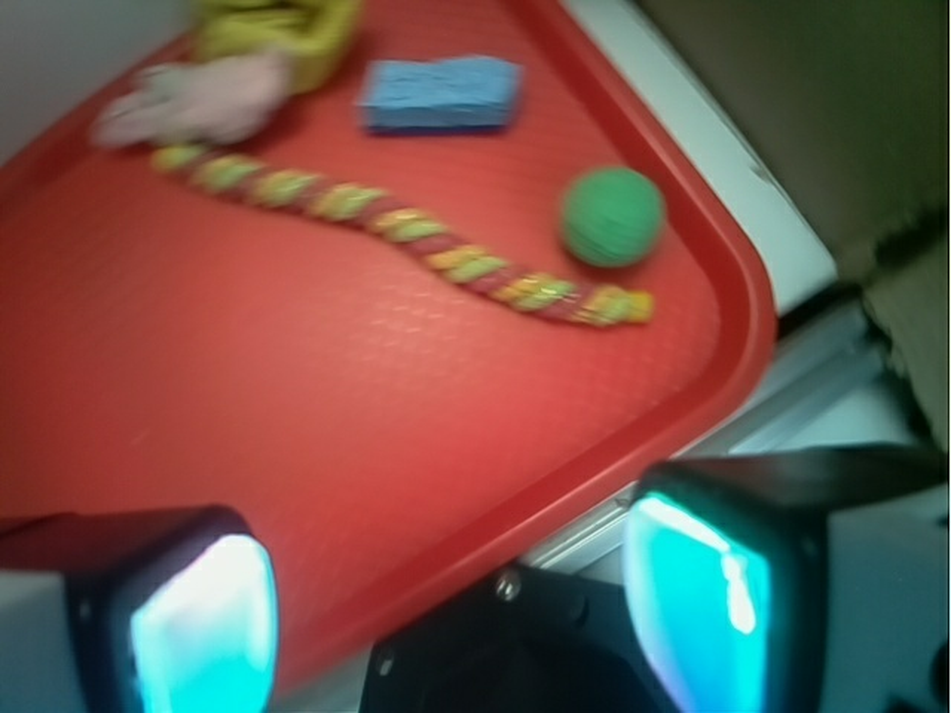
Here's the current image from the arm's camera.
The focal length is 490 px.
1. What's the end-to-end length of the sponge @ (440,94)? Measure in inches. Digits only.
2.9
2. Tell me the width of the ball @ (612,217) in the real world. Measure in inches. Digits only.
1.7
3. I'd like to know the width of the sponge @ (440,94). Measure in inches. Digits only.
1.3
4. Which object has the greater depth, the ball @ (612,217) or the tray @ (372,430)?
tray
